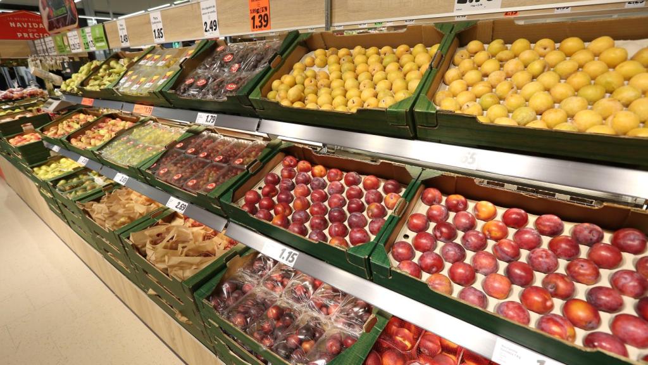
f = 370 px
In camera coordinates, the plastic bag of fruit at x=274, y=322 has a depth of 0.956 m.
In camera coordinates, the surface at x=613, y=217 has a depth of 0.684 m.
In camera coordinates, the surface at x=539, y=258 has a depth of 0.683 m.
In camera coordinates, the surface at x=495, y=195 has a depth of 0.804 m.
In camera coordinates, the surface at x=539, y=310 has a depth of 0.632 m.
The estimated distance from the surface at x=613, y=217 to the plastic bag of fruit at x=274, y=322 is 0.774 m.
The surface at x=495, y=195 lies at a distance from the surface at x=539, y=310 of about 0.257 m.
